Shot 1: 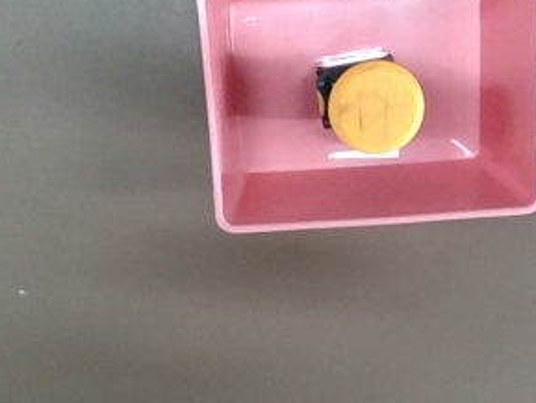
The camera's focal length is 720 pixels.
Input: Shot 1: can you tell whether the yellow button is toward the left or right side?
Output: Right.
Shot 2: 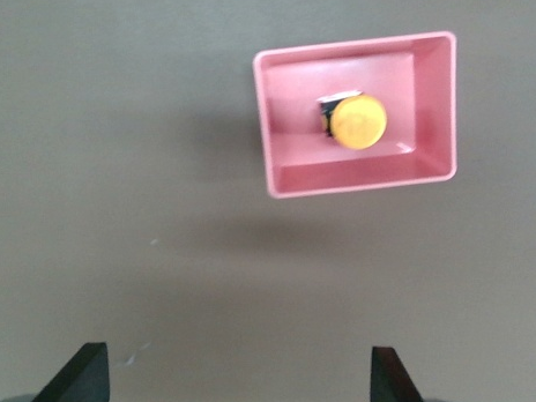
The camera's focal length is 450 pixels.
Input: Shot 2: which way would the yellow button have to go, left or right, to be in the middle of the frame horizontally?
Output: Left.
